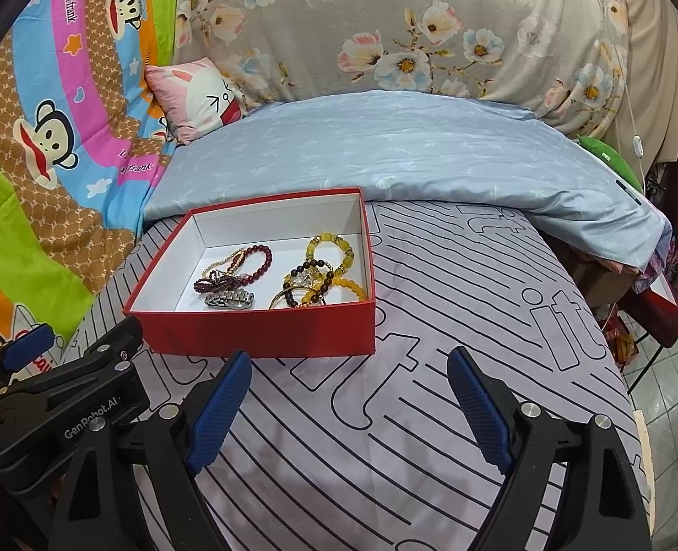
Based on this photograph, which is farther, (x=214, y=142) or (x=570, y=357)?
(x=214, y=142)

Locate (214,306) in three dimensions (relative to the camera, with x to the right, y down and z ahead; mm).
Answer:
(-133, 32, 283)

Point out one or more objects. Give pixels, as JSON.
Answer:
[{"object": "yellow bracelets", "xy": [337, 264]}]

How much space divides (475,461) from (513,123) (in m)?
1.06

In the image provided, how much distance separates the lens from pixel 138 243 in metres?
0.42

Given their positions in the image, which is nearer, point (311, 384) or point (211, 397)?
point (211, 397)

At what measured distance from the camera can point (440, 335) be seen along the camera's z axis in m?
0.24

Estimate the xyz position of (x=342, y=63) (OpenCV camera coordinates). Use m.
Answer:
(0.004, -0.809, 0.866)

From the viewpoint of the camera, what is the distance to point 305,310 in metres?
0.19

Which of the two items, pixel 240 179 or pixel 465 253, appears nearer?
pixel 465 253

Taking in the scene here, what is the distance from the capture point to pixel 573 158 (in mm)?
553

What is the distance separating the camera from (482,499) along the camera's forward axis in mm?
128

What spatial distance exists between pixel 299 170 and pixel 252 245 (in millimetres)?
176

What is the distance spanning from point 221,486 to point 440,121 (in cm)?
90.2

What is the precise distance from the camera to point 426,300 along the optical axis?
267 mm

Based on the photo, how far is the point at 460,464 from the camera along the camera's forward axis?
0.501 feet

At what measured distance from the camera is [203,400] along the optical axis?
0.08 metres

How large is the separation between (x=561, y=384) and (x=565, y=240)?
1.102 feet
